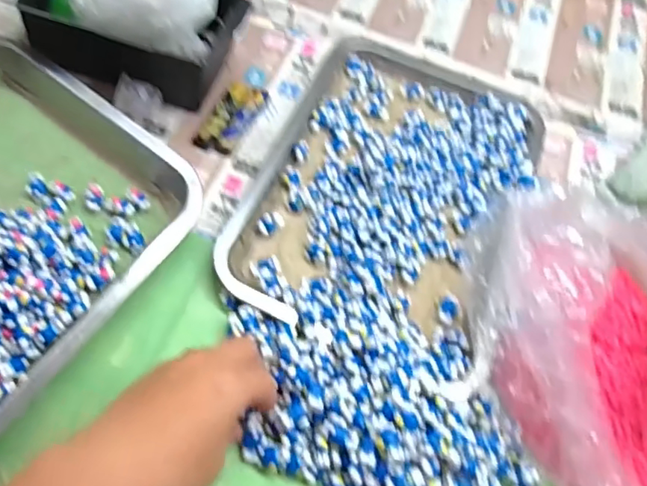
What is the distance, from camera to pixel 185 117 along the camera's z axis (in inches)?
19.71

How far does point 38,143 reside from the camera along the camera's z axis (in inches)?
17.55

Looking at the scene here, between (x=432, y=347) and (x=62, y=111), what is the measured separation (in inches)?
14.48

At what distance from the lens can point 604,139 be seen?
23.23 inches

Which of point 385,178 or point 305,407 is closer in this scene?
point 305,407

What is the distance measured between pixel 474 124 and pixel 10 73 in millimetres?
437

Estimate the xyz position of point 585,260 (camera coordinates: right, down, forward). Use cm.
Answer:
(16.4, 0.7, 40.2)

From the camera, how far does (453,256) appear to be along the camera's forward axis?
48.2 cm

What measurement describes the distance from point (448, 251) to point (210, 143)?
22.2cm

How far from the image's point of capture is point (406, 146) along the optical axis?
506mm

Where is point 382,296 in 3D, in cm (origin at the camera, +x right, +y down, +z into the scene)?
(4.0, 3.7, 43.9)

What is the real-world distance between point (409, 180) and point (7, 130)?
0.35m

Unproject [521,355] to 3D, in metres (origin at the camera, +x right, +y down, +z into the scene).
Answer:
(0.125, 0.070, 0.411)

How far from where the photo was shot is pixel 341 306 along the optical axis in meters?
0.43

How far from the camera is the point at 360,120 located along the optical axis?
0.53m

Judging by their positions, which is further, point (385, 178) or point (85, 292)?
point (385, 178)

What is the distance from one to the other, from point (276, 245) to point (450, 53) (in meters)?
0.31

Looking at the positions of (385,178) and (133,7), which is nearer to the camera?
(133,7)

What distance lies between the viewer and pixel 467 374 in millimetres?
426

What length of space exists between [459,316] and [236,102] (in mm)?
266

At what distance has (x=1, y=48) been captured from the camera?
1.418 feet
